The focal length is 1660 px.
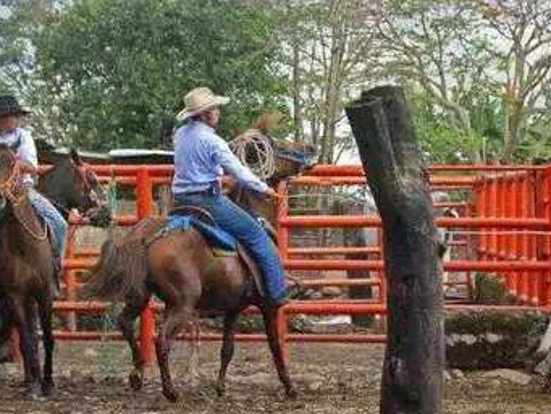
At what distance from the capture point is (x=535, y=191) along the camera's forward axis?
12.3 meters

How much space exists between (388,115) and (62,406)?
12.4 ft

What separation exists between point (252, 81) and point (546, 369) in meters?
17.6

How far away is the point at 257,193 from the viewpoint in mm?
10373

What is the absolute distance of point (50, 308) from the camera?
10.4m

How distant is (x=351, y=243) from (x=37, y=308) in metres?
9.14

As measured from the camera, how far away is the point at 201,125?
9998 millimetres

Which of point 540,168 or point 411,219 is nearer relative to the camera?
point 411,219

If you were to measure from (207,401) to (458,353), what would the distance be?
2200 mm

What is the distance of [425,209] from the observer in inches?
261

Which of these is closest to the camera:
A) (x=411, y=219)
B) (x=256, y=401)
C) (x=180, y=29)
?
(x=411, y=219)

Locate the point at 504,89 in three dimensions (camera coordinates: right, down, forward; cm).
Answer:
(403, -206, 2899)

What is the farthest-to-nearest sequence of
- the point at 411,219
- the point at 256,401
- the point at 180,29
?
the point at 180,29 → the point at 256,401 → the point at 411,219

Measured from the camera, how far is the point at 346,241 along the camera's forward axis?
18356 millimetres

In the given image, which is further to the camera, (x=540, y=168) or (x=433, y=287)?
(x=540, y=168)

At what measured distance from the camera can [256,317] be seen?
13506mm

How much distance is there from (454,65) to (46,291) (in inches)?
777

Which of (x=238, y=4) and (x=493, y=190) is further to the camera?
(x=238, y=4)

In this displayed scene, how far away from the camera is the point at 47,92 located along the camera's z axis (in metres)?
29.6

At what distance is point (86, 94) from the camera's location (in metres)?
28.2

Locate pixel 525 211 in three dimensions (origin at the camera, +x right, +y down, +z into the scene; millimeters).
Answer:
(2031, 33, 13358)

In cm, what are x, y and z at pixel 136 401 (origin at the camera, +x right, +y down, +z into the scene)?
(-82, 116, 986)

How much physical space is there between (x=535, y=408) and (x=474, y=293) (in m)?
6.05
